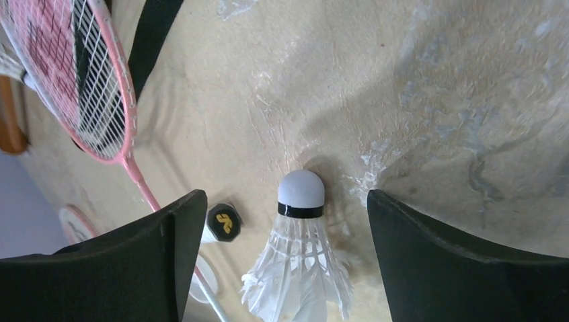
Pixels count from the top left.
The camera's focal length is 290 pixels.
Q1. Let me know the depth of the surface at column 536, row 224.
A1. 4.5 in or so.

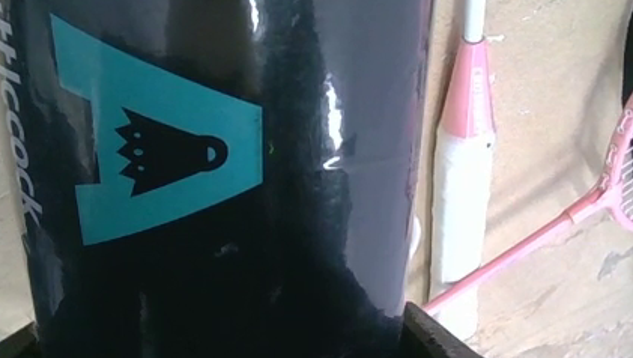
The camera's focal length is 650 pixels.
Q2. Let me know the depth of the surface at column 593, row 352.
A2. 24.3 in or so.

